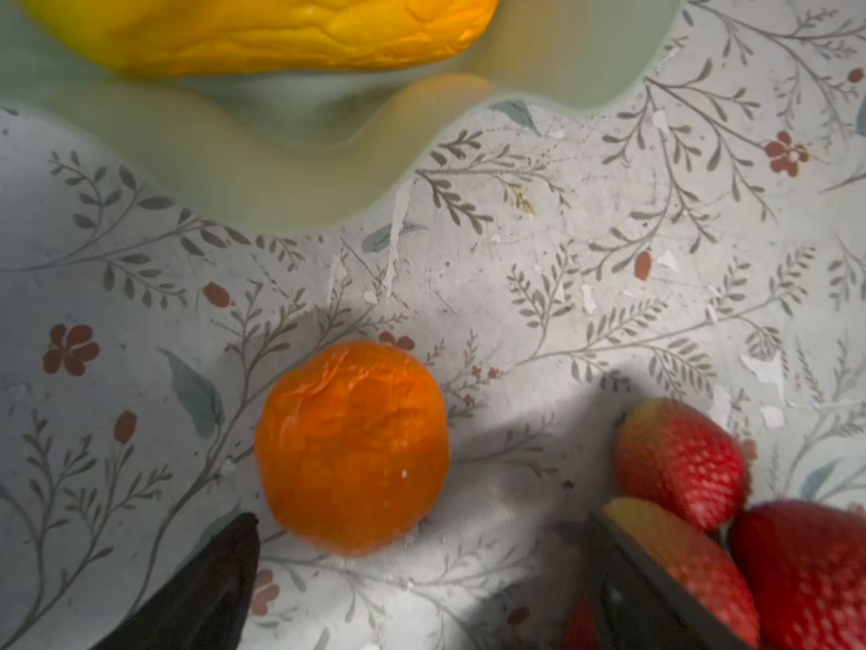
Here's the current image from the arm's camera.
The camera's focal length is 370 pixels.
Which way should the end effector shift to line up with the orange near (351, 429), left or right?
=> From the hand's current position, the orange near (351, 429) is to the left.
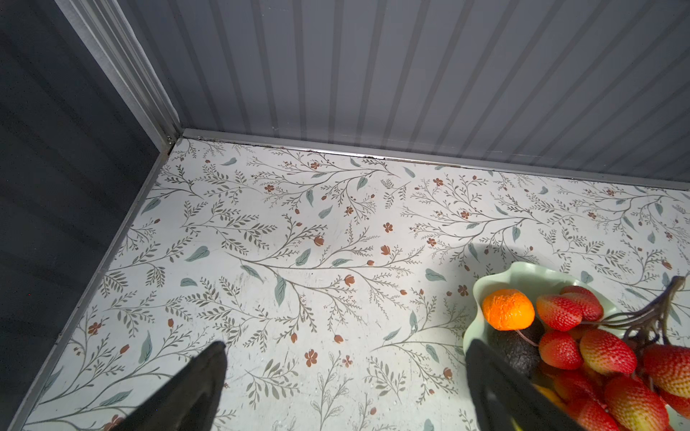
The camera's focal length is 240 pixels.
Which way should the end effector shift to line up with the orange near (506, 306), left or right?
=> From the hand's current position, the orange near (506, 306) is to the right.
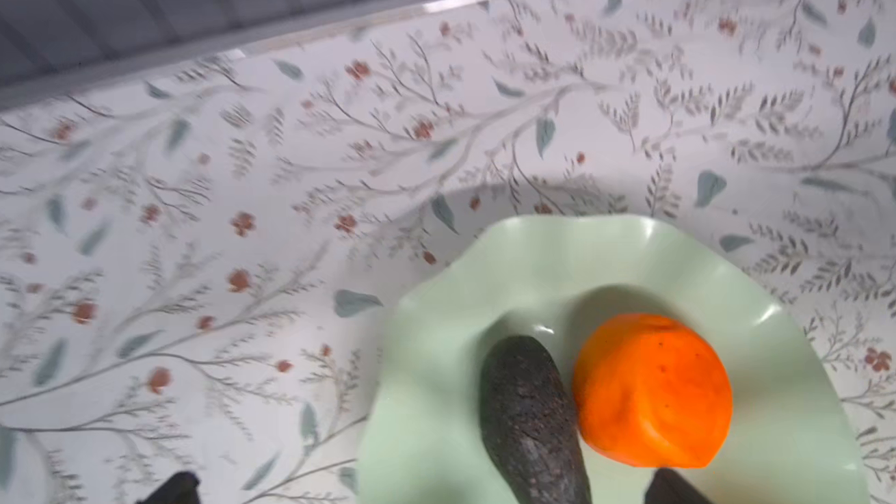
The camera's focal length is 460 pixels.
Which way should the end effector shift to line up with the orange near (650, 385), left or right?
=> From the hand's current position, the orange near (650, 385) is to the right.
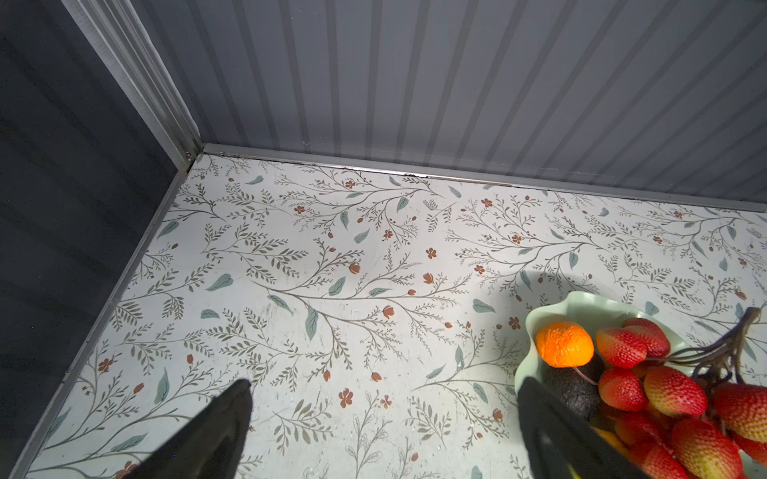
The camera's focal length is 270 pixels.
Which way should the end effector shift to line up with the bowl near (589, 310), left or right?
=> From the hand's current position, the bowl near (589, 310) is to the right.
